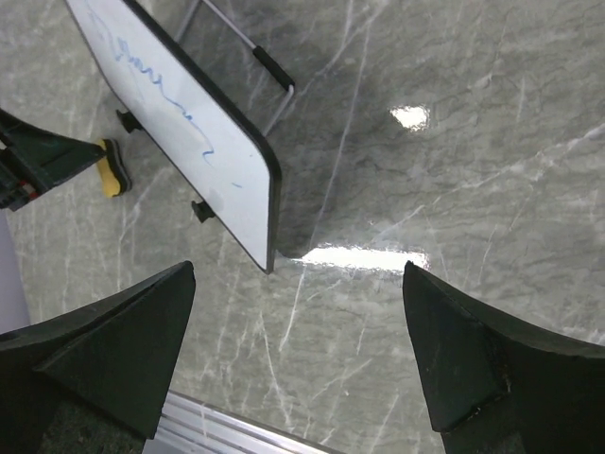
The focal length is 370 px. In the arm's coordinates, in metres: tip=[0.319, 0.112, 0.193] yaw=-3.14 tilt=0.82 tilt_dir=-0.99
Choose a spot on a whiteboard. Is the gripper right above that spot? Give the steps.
Whiteboard: pixel (217, 148)
Spot straight below the gripper: (420, 206)
Offset right in the picture ≈ -0.099 m
Offset up in the picture ≈ 0.047 m
Picture right, in the arm's axes = (cos(yaw), sin(yaw)) = (cos(-3.14), sin(-3.14)) = (-1.000, -0.002)
Picture up, in the arm's axes = (-sin(yaw), cos(yaw)) = (0.002, -1.000)
Move = offset right × picture right + offset up × picture up = -0.099 × (-1.000, -0.002) + 0.047 × (0.002, -1.000) = (0.099, -0.047) m
New position = tip + move = (0.319, 0.112) + (0.099, -0.047) = (0.418, 0.065) m
Distance to move = √(0.099² + (-0.047)²) = 0.110 m
Lined up (within 0.02 m)? 0.110 ≥ 0.02, so no
